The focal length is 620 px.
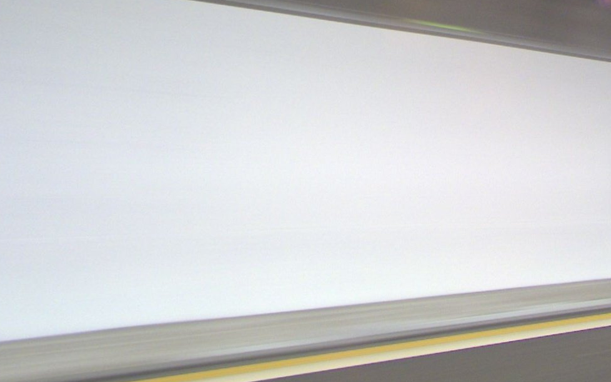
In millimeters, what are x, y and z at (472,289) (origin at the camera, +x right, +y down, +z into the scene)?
(2079, 1168, 7407)

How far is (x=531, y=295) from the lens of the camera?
6930mm

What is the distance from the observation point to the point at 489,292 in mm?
7310

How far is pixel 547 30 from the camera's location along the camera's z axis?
24.8ft

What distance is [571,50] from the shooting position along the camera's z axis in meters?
7.85

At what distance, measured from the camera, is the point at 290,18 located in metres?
6.50

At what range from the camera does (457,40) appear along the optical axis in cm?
722

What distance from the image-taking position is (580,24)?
773cm

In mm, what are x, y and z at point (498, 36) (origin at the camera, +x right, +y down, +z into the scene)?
(2421, -1858, 7364)

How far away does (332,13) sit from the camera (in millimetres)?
6638

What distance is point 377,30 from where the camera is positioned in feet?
22.2

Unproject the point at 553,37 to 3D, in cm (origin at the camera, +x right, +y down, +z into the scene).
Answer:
(328, -194, 766)
